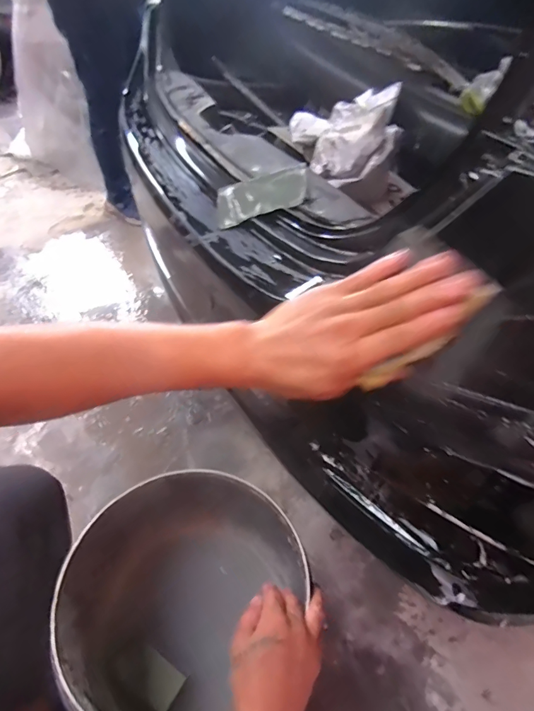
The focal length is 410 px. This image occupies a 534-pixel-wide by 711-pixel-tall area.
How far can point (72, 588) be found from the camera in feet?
1.658

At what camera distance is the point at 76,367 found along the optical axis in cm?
31.2

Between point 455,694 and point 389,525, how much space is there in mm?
471

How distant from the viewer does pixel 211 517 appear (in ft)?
2.372

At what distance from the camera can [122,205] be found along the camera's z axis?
1778 mm

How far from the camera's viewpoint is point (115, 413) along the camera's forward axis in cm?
107.9

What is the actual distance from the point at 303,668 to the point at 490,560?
216 millimetres

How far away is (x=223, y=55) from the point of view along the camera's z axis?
3.311 ft

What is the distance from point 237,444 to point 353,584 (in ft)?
1.343

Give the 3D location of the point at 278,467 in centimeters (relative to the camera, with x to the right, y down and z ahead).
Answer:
(2.7, 27.4, 99.7)

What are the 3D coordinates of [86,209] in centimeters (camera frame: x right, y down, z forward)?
(-82.7, -67.1, 187.1)

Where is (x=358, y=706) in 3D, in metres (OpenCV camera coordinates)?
(0.157, 0.600, 0.696)

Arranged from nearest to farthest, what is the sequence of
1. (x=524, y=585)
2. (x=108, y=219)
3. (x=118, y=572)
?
(x=524, y=585) < (x=118, y=572) < (x=108, y=219)

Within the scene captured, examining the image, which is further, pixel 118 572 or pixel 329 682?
pixel 329 682

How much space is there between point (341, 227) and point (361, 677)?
30.32 inches

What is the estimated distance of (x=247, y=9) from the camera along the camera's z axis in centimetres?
97.0

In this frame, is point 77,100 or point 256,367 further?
point 77,100

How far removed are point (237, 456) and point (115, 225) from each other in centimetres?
128.1

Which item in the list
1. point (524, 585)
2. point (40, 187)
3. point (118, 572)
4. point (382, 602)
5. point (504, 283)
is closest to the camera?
point (504, 283)

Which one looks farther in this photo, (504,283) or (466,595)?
(466,595)

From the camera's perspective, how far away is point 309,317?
1.072ft

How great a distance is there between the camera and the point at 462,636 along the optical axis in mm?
790

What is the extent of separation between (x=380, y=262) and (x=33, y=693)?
585 millimetres
